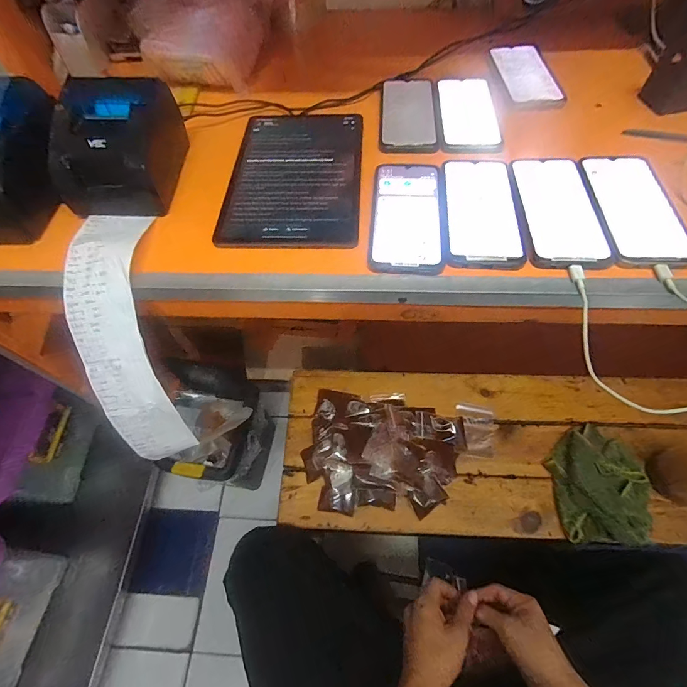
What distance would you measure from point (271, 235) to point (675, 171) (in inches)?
18.61

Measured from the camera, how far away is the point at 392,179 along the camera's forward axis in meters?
0.439

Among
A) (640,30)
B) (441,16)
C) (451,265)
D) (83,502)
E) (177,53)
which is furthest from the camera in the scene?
(83,502)

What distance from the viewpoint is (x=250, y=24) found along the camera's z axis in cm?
54.6

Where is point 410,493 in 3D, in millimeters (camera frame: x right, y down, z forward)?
(114, 254, 619)

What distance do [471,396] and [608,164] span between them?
42.5cm

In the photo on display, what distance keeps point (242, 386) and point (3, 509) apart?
0.564m

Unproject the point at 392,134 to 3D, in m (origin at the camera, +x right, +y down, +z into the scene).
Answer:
(0.066, -0.283, 0.493)

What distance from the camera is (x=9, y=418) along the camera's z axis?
78.1 cm

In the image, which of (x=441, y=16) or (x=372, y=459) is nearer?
(x=372, y=459)

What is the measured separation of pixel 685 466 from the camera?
0.631 meters

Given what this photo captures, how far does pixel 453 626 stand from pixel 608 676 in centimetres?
35.9

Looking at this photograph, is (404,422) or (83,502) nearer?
(404,422)

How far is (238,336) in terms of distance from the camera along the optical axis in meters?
0.798

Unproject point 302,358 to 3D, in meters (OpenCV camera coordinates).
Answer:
(-0.092, 0.035, 0.824)

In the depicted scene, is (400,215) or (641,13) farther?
(641,13)

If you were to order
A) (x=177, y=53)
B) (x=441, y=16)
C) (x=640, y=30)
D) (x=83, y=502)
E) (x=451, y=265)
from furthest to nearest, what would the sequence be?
(x=83, y=502), (x=441, y=16), (x=640, y=30), (x=177, y=53), (x=451, y=265)

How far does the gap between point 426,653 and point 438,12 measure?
102.7cm

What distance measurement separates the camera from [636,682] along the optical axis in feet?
1.817

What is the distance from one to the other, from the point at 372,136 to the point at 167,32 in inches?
13.49

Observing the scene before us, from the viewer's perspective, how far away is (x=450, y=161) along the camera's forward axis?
17.81 inches

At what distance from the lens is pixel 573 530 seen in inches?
22.86

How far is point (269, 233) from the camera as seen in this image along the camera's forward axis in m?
0.408
